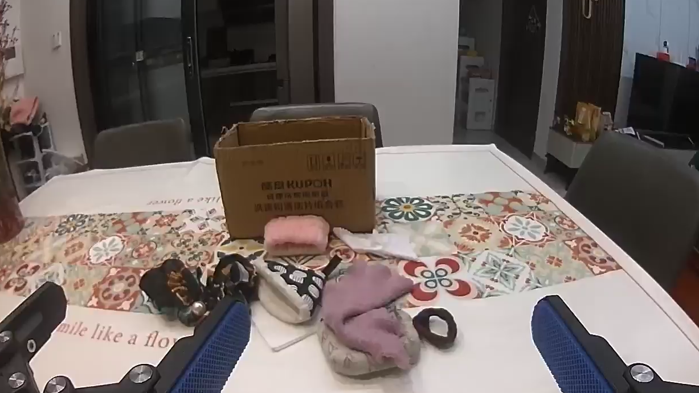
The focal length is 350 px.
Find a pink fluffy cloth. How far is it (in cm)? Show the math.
Pixel: (294, 236)
Opposite edges: (263, 236), (330, 235)
Size in the image = sqrt((330 - 263)^2 + (236 - 235)^2) = 67 px
True size: about 9.5 cm
Depth = focal length * true size / size in the image = 350 * 9.5 / 67 = 49.6 cm
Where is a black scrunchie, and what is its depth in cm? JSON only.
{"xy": [436, 327], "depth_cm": 36.8}
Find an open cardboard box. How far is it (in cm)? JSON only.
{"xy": [296, 178], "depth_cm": 48.6}
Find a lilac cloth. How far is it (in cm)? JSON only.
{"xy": [367, 306], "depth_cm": 36.4}
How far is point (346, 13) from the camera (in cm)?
145.0
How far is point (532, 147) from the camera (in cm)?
302.0
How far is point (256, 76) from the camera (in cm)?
331.2
